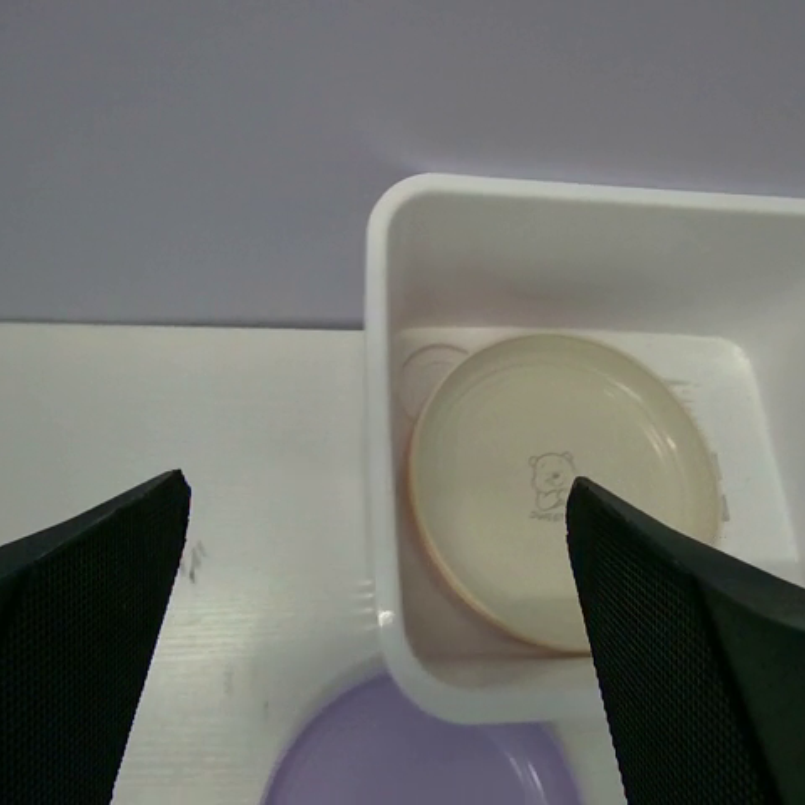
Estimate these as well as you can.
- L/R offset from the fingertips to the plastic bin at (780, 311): right: 11.2 in
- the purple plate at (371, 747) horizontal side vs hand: left
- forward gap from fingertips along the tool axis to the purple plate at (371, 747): 0.6 in
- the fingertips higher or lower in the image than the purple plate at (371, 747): higher
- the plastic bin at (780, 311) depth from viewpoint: 19.0 in
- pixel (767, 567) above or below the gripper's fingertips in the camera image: below
